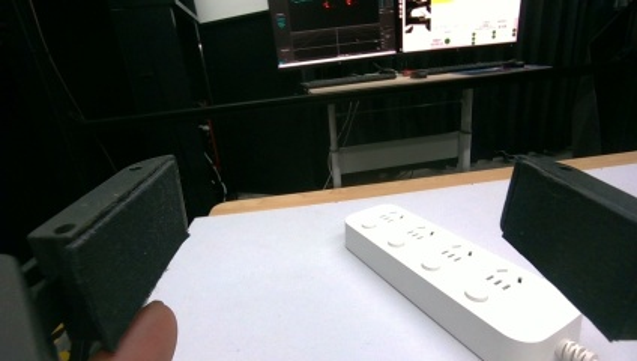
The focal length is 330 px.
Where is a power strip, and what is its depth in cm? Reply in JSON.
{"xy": [495, 304], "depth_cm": 21.6}
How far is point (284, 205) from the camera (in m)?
0.529
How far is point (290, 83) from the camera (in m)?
1.971
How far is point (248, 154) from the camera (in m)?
2.184
